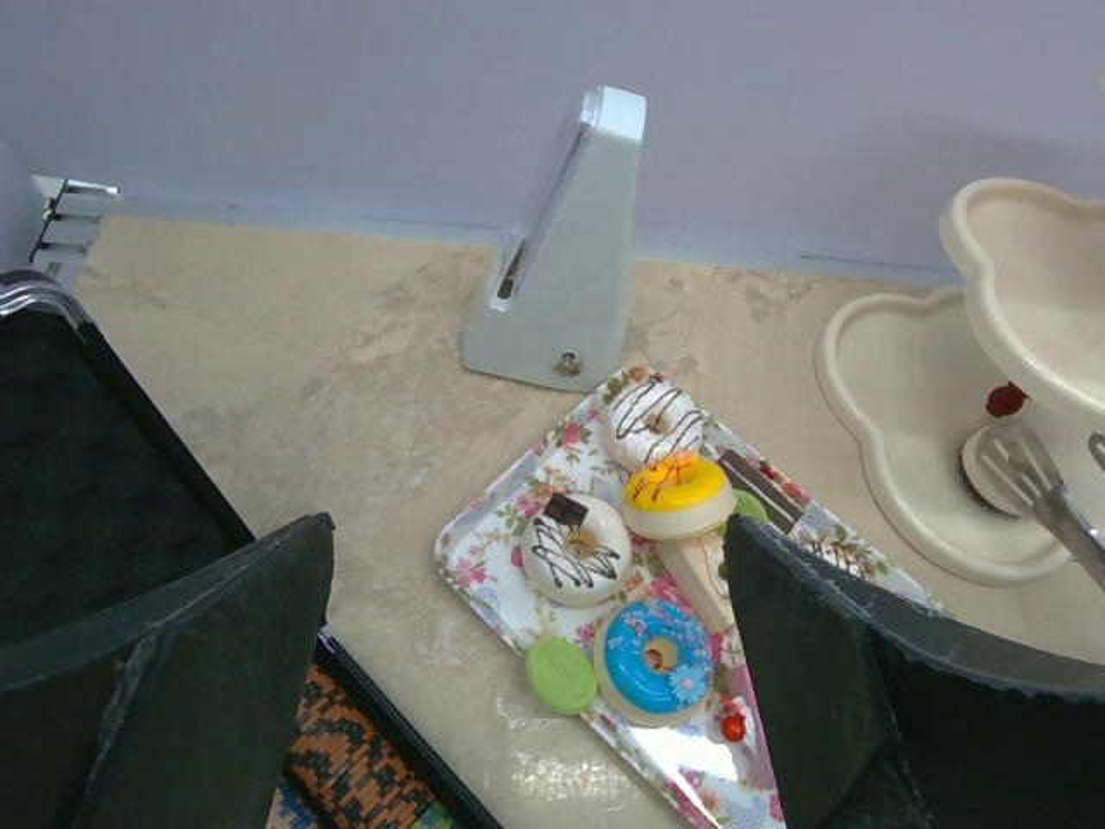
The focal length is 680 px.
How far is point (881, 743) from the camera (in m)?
0.079
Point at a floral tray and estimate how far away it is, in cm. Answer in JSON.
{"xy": [719, 784], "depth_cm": 37.4}
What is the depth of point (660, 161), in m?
0.533
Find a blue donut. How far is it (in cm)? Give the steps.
Location: (643, 631)
Edge pixels: (657, 600), (657, 714)
Size in the image = 714 − 600 = 114 px
Real size ≈ 6.0 cm
Depth = focal length × real size / size in the image = 680 × 6.0 / 114 = 35.8 cm
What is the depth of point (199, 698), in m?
0.092
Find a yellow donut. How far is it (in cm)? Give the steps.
Location: (681, 496)
Edge pixels: (626, 524), (724, 475)
Size in the image = √((724 − 626)² + (524 − 475)²) = 110 px
Real size ≈ 6.4 cm
Depth = focal length × real size / size in the image = 680 × 6.4 / 110 = 39.6 cm
